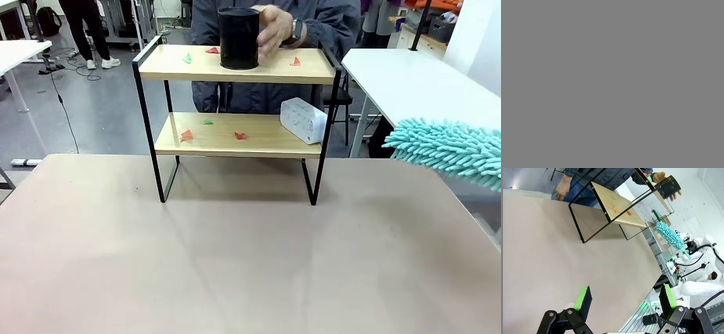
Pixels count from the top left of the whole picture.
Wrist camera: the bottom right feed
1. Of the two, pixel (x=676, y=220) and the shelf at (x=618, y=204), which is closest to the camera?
shelf at (x=618, y=204)
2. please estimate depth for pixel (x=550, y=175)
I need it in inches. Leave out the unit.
63.7
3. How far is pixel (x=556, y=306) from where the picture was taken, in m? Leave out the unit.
0.302
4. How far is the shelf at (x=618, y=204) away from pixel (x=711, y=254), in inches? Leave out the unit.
137.5
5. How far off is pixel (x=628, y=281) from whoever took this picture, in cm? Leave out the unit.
62.5
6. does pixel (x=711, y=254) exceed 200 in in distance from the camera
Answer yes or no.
no
